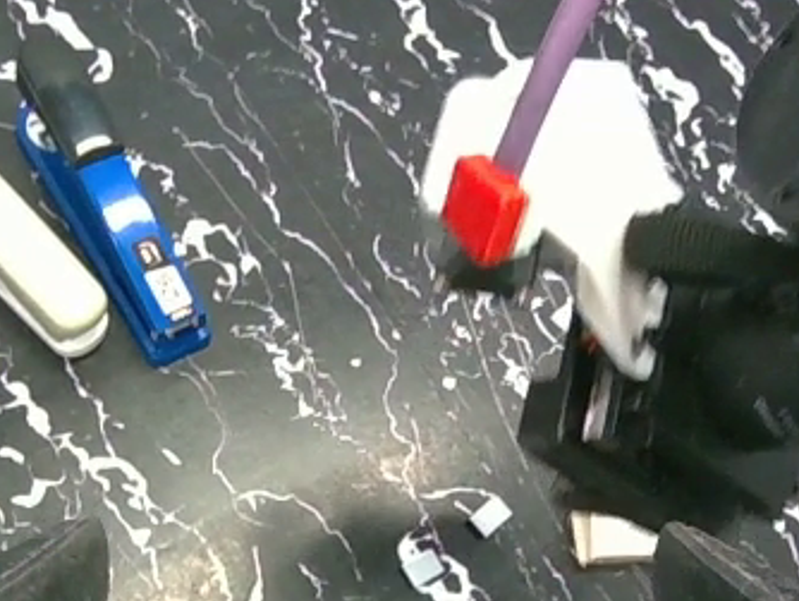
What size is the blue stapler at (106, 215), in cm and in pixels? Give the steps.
Physical size ≈ 15.6 cm
Opposite edges: (22, 47), (179, 359)
Apparent size = √((179 − 22)² + (359 − 47)²) = 349 px
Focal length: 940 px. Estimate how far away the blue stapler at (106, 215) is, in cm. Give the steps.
Depth = focal length × physical size ÷ apparent size = 940 × 15.6 ÷ 349 = 42.0 cm
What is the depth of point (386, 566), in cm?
44.0
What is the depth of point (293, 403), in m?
0.455
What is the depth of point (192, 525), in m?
0.424
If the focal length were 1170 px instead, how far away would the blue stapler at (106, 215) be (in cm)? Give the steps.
Depth = focal length × physical size ÷ apparent size = 1170 × 15.6 ÷ 349 = 52.3 cm
